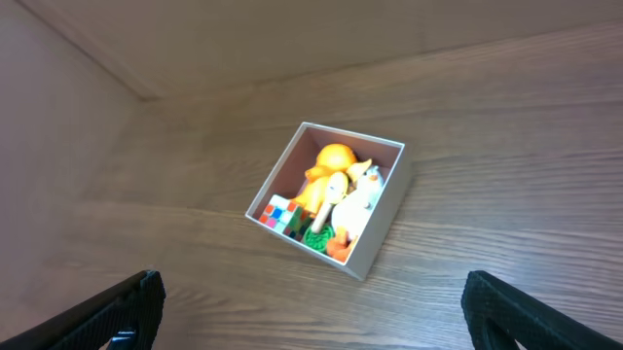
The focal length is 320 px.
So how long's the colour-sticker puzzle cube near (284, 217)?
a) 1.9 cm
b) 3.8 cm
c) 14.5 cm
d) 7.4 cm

d)

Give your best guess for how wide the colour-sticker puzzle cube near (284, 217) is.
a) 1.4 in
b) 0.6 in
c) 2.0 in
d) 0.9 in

c)

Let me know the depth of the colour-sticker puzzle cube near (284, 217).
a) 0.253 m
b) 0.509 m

b)

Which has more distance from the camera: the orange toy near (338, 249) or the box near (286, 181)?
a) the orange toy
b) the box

b)

